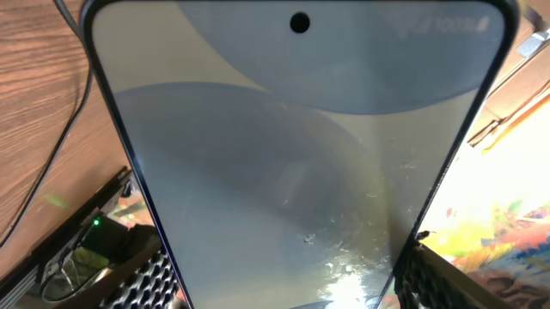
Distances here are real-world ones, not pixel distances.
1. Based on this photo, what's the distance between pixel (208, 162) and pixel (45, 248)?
510 millimeters
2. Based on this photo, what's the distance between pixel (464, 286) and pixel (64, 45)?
305 millimeters
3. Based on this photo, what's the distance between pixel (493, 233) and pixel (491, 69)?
1410 millimeters
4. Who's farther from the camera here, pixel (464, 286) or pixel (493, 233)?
pixel (493, 233)
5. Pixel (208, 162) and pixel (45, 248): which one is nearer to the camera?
pixel (208, 162)
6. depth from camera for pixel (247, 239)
78 millimeters
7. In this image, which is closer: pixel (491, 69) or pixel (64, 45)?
pixel (491, 69)
